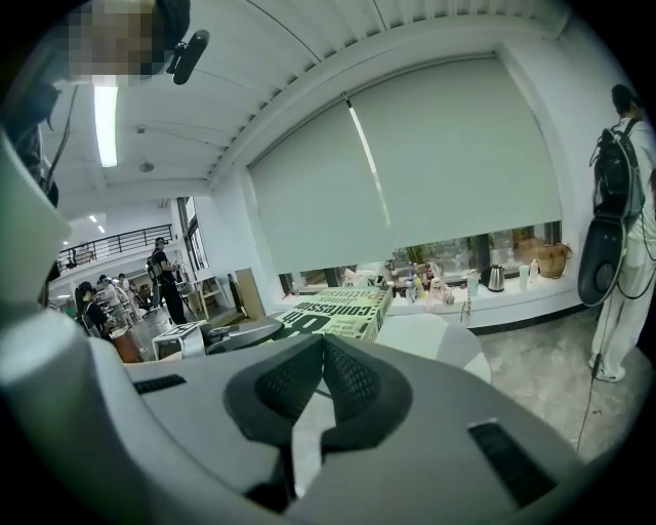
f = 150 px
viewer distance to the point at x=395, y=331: 91.1 cm.
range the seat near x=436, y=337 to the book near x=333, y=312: 86.4 cm.
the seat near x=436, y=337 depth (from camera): 73.4 cm.
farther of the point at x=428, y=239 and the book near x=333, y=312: The point at x=428, y=239.
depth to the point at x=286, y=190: 165.0 cm.
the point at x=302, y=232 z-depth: 166.3 cm.
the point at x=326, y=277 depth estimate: 182.9 cm.
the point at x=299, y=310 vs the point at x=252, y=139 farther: The point at x=252, y=139.
